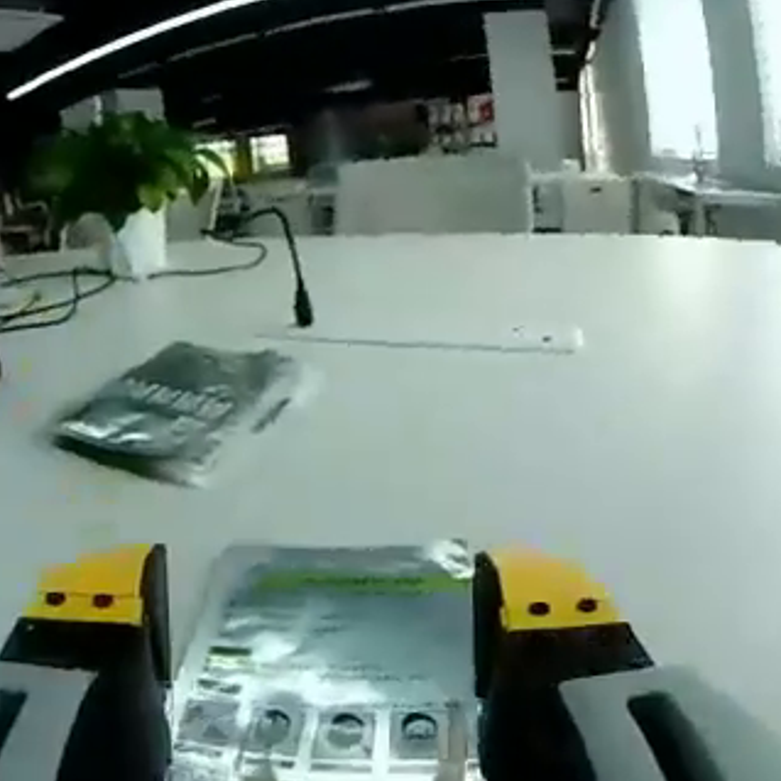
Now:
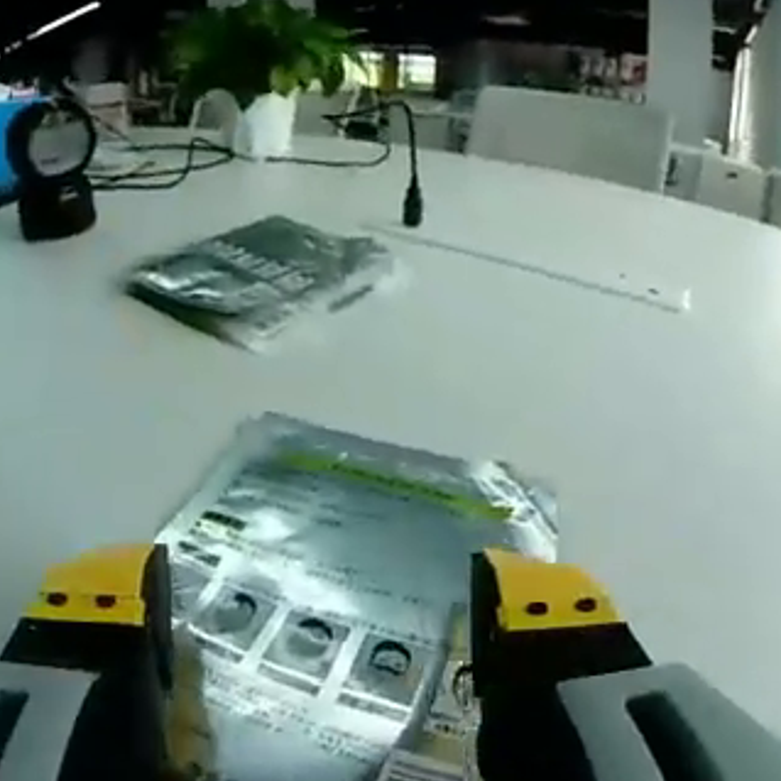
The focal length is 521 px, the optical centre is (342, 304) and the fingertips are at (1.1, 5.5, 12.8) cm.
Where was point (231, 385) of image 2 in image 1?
[186, 524]
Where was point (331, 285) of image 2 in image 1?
[249, 405]
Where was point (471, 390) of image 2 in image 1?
[406, 480]
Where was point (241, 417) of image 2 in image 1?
[209, 554]
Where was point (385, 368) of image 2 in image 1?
[323, 477]
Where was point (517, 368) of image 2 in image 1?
[442, 448]
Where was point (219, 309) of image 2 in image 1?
[152, 452]
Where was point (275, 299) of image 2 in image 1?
[202, 431]
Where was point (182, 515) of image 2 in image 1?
[190, 656]
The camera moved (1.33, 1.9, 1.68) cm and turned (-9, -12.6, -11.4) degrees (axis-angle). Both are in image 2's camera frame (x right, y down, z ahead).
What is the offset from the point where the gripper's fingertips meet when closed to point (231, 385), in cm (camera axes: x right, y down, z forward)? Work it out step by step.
Same point in image 1: (186, 524)
Lens distortion: too large to triangulate
Depth by eye ≈ 23.0 cm
Right of the camera ≈ -5.1 cm
Down from the camera ≈ 3.7 cm
From the fingertips = (right, down, depth) - fingertips = (-5.1, 3.7, 23.0) - (1.1, 5.5, 12.8) = (-6.2, -1.8, 10.2) cm
Would closing now pinch that exact spot? no
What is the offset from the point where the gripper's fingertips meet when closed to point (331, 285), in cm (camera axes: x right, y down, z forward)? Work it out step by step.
Same point in image 1: (249, 405)
Lens distortion: too large to triangulate
Depth by eye ≈ 31.7 cm
Right of the camera = (x - centre x) * depth / focal length = (331 - 342) * 31.7 / 521 = -0.7 cm
Down from the camera = (y - centre y) * depth / focal length = (285 - 304) * 31.7 / 521 = -1.2 cm
From the fingertips = (right, down, depth) - fingertips = (-0.7, -1.2, 31.7) - (1.1, 5.5, 12.8) = (-1.8, -6.7, 18.9) cm
Would closing now pinch that exact spot? no
